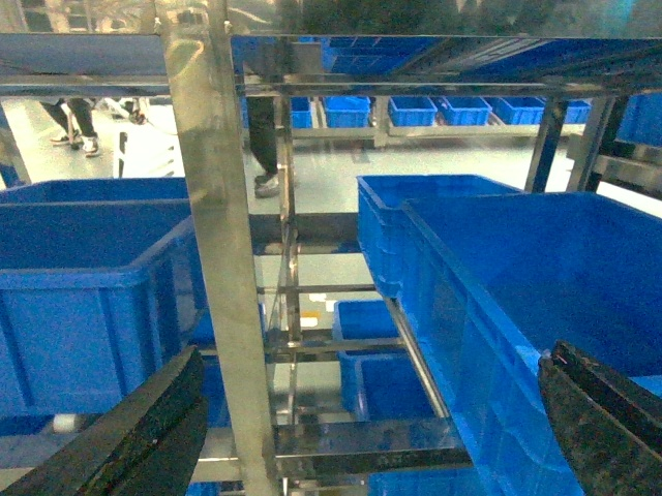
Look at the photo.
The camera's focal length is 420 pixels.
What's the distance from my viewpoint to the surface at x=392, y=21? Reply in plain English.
Seen from the camera, the surface at x=392, y=21 lies at a depth of 22.1cm.

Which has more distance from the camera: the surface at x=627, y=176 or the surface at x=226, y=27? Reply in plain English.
Between the surface at x=226, y=27 and the surface at x=627, y=176, the more distant from the lens is the surface at x=627, y=176.

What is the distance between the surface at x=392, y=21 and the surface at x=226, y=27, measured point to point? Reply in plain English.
The distance separating the surface at x=392, y=21 and the surface at x=226, y=27 is roughly 8.9cm.

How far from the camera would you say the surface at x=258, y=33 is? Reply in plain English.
The camera is separated from the surface at x=258, y=33 by 22.9cm.

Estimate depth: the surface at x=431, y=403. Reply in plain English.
From the viewpoint of this photo, the surface at x=431, y=403 is 50.3cm away.

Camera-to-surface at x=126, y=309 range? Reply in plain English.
The estimated depth of the surface at x=126, y=309 from the camera is 40.3cm.

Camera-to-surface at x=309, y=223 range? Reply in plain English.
The surface at x=309, y=223 sits 109.3cm from the camera.

